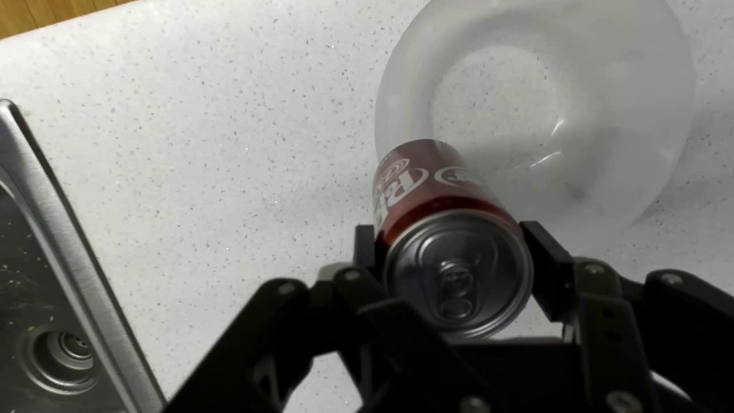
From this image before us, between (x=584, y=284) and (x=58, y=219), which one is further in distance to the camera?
(x=58, y=219)

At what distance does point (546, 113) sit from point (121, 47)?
34.9 centimetres

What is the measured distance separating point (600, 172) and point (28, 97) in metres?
0.464

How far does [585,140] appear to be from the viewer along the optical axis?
1.102 ft

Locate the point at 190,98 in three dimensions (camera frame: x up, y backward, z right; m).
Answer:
(0.085, -0.347, -0.150)

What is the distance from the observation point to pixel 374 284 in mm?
115

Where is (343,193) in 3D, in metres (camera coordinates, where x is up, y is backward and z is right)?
(0.008, -0.371, -0.024)

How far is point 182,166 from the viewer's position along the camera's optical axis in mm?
365

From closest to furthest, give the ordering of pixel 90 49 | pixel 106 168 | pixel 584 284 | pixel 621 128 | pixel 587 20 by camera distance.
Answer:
pixel 584 284 → pixel 587 20 → pixel 621 128 → pixel 90 49 → pixel 106 168

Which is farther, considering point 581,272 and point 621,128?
point 621,128

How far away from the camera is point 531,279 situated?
147 mm

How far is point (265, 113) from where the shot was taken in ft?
1.148

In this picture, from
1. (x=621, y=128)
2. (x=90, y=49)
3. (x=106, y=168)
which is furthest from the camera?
(x=106, y=168)

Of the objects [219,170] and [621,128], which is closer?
[621,128]

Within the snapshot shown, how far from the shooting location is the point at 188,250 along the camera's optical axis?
0.389m

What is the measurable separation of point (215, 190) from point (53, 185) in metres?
0.143

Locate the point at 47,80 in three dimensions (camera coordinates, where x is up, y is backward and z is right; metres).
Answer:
(0.100, -0.343, -0.265)

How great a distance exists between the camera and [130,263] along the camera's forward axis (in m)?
0.394

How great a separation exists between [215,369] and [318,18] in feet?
0.981

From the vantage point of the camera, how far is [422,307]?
15.1cm

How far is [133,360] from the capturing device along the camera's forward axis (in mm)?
426

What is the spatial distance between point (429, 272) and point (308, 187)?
238 mm

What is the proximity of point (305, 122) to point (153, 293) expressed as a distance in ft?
0.736
